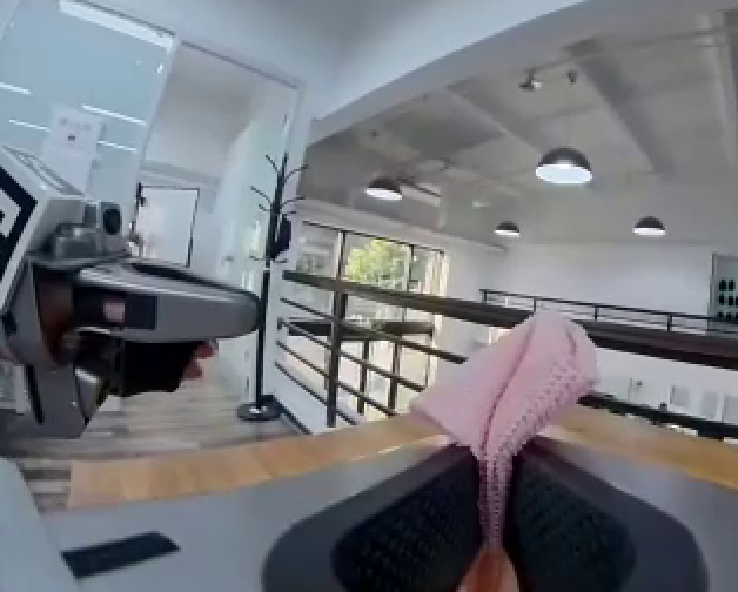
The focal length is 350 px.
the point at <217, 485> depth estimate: 0.46 m
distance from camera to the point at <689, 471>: 0.42 m
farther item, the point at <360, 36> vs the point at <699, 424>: the point at <360, 36>
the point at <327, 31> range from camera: 2.51 m
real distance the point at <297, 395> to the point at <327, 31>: 2.72 m
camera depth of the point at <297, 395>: 2.53 m
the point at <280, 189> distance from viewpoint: 2.37 m
